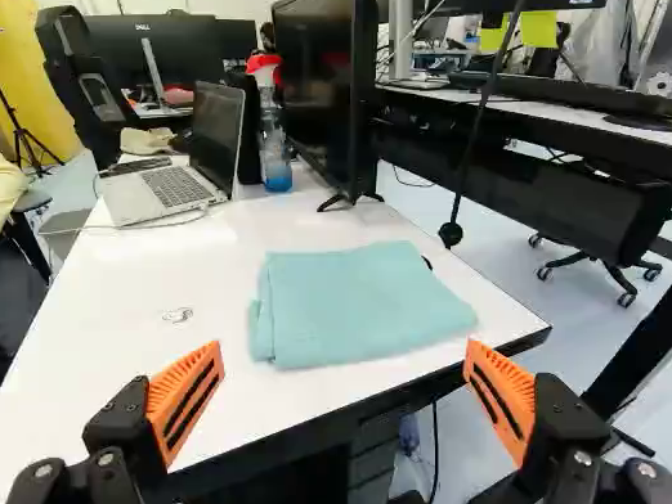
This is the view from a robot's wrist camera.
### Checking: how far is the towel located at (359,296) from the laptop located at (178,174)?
67.4 cm

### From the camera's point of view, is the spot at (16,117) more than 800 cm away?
no

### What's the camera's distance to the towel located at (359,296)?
40.3 cm

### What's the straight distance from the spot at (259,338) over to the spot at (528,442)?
28.0 cm

